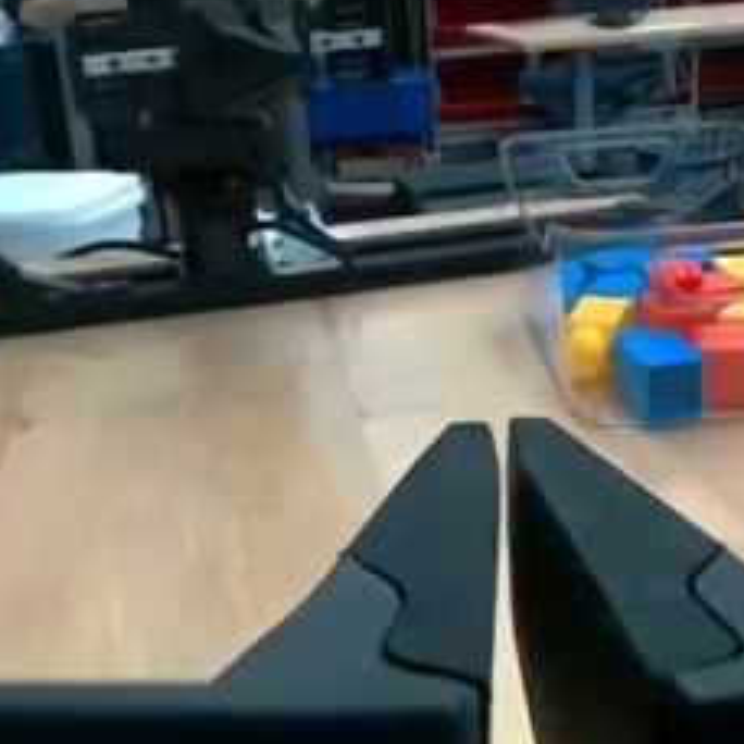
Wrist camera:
1. Should the blue block @ (x=660, y=370) go left or right if it is to be horizontally centred in this photo?
left
2. Is the blue block @ (x=660, y=370) less wide than 3 cm? (Y/N)
N
